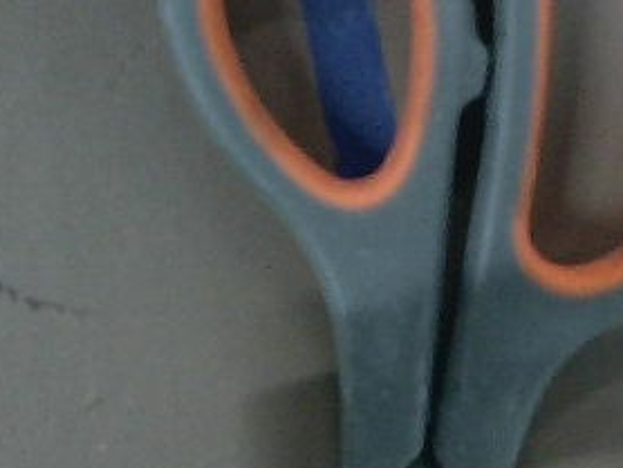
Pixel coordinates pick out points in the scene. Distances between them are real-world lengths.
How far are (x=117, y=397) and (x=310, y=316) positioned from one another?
32 millimetres

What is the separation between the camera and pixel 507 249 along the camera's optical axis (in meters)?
0.14

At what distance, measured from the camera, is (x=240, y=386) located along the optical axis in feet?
0.53

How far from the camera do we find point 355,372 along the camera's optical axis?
0.494ft

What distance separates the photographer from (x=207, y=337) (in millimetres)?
159

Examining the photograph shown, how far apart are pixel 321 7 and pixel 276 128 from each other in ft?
0.06

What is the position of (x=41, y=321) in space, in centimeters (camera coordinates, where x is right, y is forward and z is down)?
(-4.0, 16.0, 1.3)

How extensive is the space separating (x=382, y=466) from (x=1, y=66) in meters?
0.08

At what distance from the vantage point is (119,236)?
0.514 feet

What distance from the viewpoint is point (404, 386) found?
150mm

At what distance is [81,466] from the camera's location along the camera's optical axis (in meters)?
0.16

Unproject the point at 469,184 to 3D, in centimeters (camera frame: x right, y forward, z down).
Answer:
(2.3, 14.9, -0.7)

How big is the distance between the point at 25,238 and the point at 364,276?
5.0 cm

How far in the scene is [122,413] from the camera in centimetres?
16.2

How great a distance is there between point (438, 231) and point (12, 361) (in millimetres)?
67

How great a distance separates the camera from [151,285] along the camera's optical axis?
0.16 m

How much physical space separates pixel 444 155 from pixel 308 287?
0.03m

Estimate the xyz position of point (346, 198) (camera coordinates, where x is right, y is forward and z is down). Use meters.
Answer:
(0.005, 0.144, -0.005)
